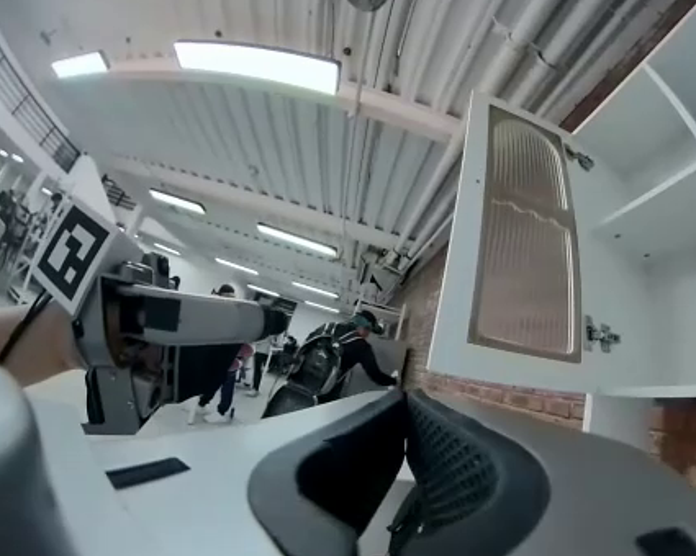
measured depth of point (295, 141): 252.6 centimetres
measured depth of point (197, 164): 362.6 centimetres
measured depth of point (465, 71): 118.0 centimetres
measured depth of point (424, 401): 9.3 centimetres
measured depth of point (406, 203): 288.1 centimetres
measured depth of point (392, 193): 280.0 centimetres
